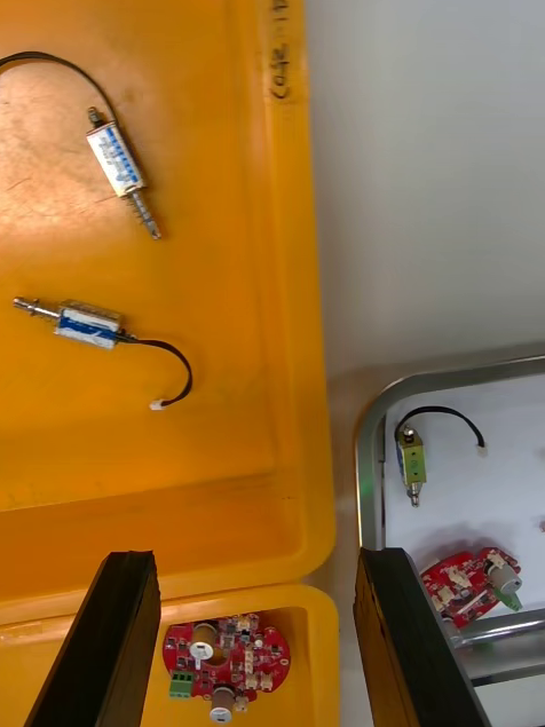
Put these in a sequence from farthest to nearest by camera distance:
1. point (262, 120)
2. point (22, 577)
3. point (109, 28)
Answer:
point (22, 577)
point (109, 28)
point (262, 120)

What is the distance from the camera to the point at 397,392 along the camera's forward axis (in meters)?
0.24

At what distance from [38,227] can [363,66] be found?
6.93 inches

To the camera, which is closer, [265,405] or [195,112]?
[195,112]

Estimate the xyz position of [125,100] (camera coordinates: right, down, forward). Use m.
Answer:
(-0.068, -0.122, 0.202)

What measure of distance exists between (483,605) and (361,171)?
1.065 feet

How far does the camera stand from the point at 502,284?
10.25 inches

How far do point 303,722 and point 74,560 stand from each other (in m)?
0.26

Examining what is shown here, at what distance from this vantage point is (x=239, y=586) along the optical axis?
22.7 cm

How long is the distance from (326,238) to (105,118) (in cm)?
12.2

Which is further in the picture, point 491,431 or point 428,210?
point 491,431

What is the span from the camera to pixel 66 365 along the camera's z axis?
24.3 centimetres

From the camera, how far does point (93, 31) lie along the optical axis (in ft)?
0.63

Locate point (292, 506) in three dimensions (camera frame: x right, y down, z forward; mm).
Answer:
(10, 75, 237)

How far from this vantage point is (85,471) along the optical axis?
267mm

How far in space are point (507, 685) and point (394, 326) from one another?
354mm

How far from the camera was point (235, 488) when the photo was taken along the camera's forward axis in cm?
27.6

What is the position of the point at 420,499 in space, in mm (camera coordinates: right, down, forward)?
(99, 91, 305)

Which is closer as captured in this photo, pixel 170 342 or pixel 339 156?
pixel 339 156

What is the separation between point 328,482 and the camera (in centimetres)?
21.1

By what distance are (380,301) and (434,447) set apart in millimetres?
105

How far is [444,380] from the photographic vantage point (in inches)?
9.58

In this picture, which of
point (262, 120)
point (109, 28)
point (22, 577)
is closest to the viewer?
point (262, 120)
